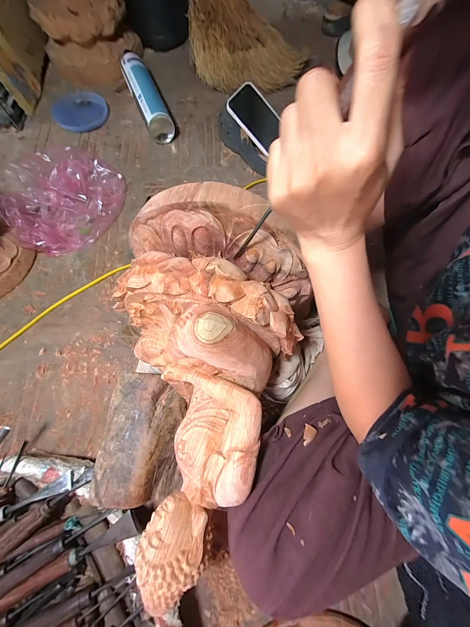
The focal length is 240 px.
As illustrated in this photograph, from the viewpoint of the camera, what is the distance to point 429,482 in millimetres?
162

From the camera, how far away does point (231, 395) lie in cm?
24.6

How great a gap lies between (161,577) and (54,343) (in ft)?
1.34

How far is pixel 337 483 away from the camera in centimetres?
22.7

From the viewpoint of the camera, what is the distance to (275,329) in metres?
0.24

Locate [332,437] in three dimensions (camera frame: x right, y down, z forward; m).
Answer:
(0.108, 0.140, 0.265)

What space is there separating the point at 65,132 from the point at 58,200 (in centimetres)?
25.1

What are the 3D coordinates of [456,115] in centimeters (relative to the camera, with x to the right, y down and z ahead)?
(20.3, -18.0, 22.8)

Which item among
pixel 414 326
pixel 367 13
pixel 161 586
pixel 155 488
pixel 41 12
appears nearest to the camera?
pixel 367 13

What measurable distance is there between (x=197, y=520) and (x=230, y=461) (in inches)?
3.00

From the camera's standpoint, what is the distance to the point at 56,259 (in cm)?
51.9

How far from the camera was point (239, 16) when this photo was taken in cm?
64.6

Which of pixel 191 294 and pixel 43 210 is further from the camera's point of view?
pixel 43 210

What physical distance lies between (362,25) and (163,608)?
443mm

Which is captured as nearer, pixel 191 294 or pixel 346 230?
pixel 346 230

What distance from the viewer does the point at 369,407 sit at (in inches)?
8.70

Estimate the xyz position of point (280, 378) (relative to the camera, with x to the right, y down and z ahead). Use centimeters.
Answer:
(6.6, 9.6, 34.9)

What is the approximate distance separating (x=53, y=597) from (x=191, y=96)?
105.3cm

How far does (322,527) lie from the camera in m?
0.21

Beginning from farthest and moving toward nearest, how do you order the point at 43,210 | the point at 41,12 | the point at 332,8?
the point at 332,8 > the point at 41,12 > the point at 43,210

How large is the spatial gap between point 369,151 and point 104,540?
0.48m

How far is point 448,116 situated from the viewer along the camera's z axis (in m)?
0.23
